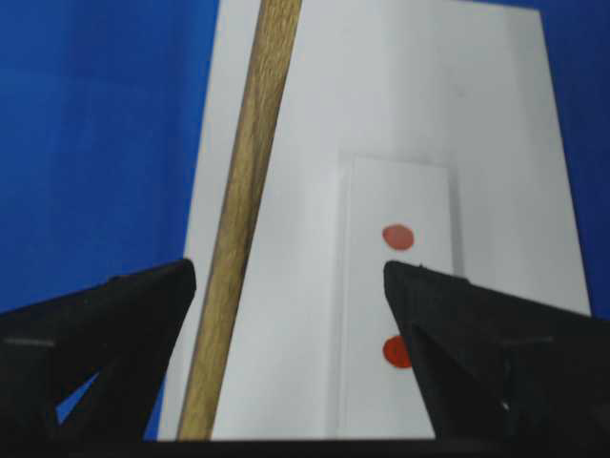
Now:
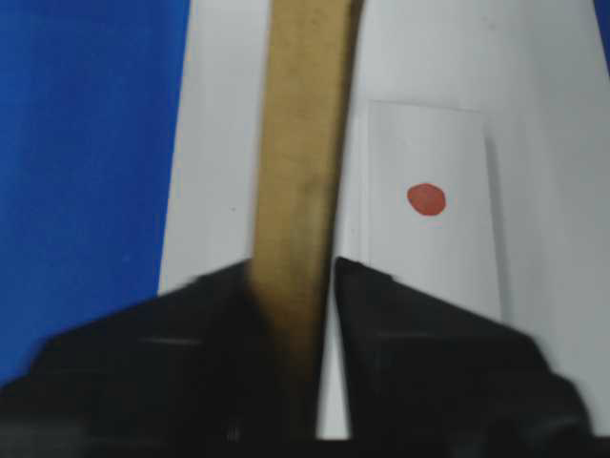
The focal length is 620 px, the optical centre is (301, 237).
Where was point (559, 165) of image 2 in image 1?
[513, 210]
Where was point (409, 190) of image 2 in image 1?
[384, 229]
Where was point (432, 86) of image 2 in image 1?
[408, 143]
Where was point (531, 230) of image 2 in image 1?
[488, 264]
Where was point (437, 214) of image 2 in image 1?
[406, 249]
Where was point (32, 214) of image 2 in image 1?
[78, 244]
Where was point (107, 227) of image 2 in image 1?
[138, 256]
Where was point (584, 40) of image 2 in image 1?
[539, 106]
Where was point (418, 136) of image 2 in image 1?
[393, 186]
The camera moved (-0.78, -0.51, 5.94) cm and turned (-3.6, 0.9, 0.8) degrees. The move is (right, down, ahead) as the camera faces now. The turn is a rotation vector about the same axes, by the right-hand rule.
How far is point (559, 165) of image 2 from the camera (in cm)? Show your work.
In image 1: (513, 210)
Lens distortion: small
Without the rotation = (513, 210) rotated by (3.6, -0.9, -0.8) degrees = (503, 168)
Parallax in x = 503 - 559 = -56 px
Pixels from centre = 503 - 301 = 202 px
Depth = (focal length * move right - pixels from centre * move ahead) / parallax = (620 * (-0.78) - 202 * 5.94) / (-56) = (-483.6 - 1199.88) / (-56) = -1683.48 / (-56) = 30.1 cm
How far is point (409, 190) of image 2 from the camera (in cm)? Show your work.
In image 1: (384, 229)
Lens distortion: small
Without the rotation = (384, 229) rotated by (3.6, -0.9, -0.8) degrees = (374, 189)
Parallax in x = 374 - 409 = -35 px
Pixels from centre = 374 - 301 = 73 px
Depth = (focal length * move right - pixels from centre * move ahead) / parallax = (620 * (-0.78) - 73 * 5.94) / (-35) = (-483.6 - 433.62) / (-35) = -917.22 / (-35) = 26.2 cm
